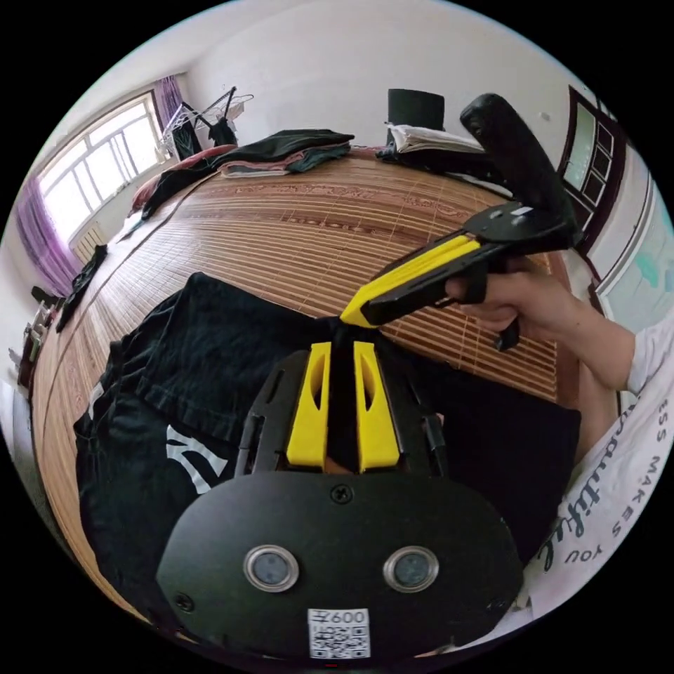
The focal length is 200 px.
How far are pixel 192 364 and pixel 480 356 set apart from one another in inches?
15.55

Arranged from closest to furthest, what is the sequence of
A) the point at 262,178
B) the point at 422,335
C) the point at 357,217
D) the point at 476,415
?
1. the point at 476,415
2. the point at 422,335
3. the point at 357,217
4. the point at 262,178

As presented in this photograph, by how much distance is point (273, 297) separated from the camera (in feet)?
0.956

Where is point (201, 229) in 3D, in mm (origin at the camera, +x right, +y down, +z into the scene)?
(-406, -330, 426)

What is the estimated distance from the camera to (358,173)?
451mm

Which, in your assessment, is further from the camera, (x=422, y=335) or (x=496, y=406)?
(x=422, y=335)

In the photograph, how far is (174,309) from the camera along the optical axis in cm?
27.5

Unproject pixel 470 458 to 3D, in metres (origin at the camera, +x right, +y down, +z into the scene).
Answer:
(0.130, 0.116, 0.157)

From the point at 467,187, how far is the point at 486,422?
0.656m

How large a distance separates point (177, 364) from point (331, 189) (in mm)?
485

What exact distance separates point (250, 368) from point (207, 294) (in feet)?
0.600

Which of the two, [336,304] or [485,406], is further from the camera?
[336,304]

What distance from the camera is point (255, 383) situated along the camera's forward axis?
209 millimetres

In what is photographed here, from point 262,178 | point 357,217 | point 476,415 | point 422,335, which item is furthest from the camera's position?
point 262,178

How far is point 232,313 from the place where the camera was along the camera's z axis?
0.270m

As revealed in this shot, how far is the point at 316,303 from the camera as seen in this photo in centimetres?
28.2

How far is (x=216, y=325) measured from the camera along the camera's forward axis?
262 mm

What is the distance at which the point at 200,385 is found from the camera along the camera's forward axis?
0.217 m

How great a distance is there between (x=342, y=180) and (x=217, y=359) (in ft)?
1.699

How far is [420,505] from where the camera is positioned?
0.042 meters

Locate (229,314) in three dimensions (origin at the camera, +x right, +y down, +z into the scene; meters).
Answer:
(-0.171, -0.046, 0.270)

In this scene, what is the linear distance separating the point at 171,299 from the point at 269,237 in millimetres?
237

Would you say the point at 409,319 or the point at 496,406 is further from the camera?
the point at 409,319
